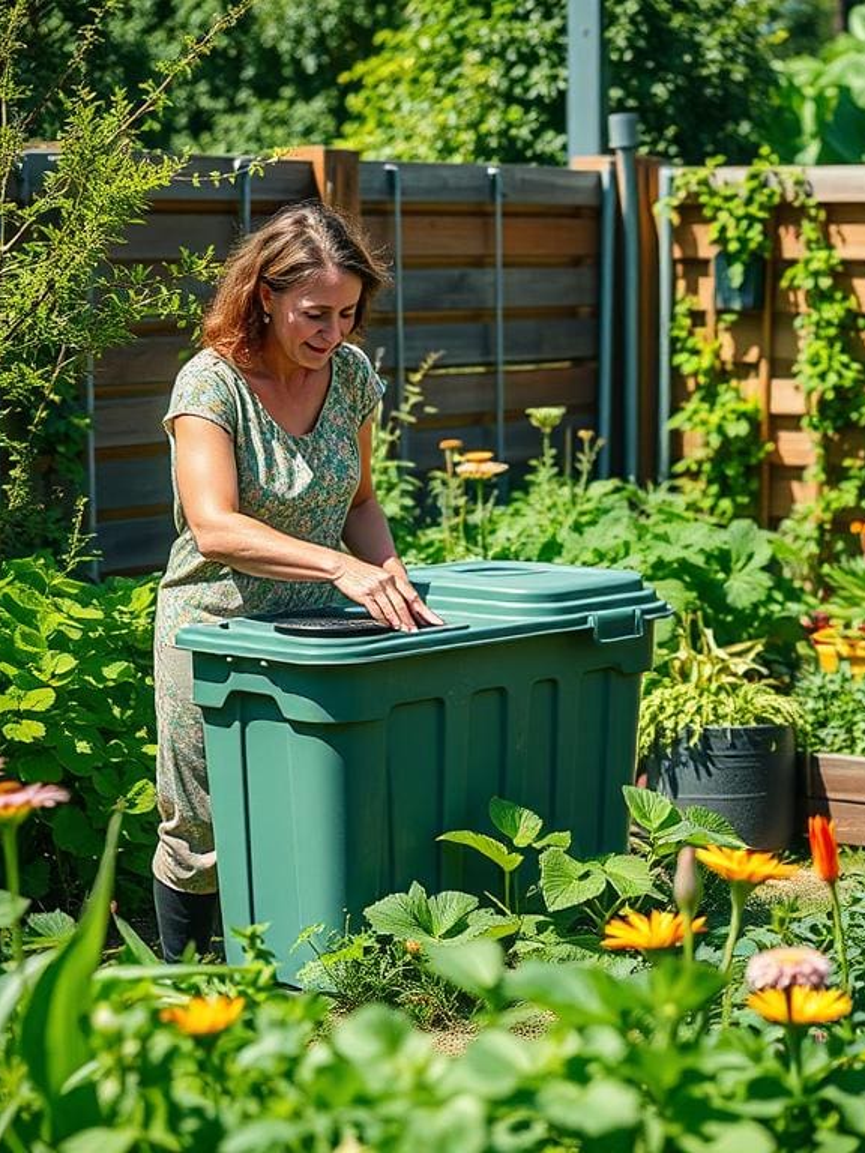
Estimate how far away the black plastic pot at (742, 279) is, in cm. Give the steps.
Endpoints: (723, 253), (723, 313)
Actual span ≈ 24.6 cm
Span in pixels = 313 - 253 = 60 px
Focal length ≈ 1950 px
Distance from the camera = focal length * actual span / span in pixels = 1950 * 24.6 / 60 = 799.5 cm
